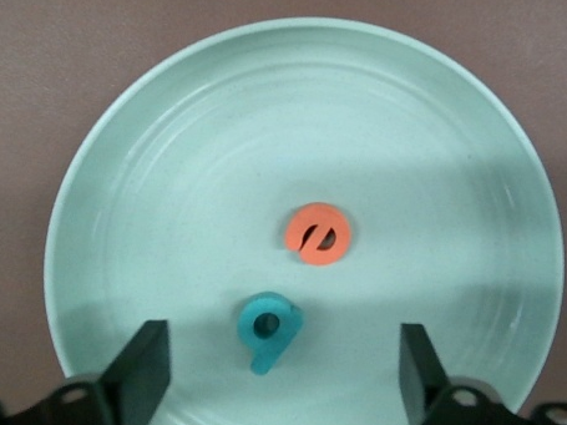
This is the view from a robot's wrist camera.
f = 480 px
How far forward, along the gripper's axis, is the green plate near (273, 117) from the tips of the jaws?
About 0.042 m
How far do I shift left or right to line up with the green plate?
0.008 m left
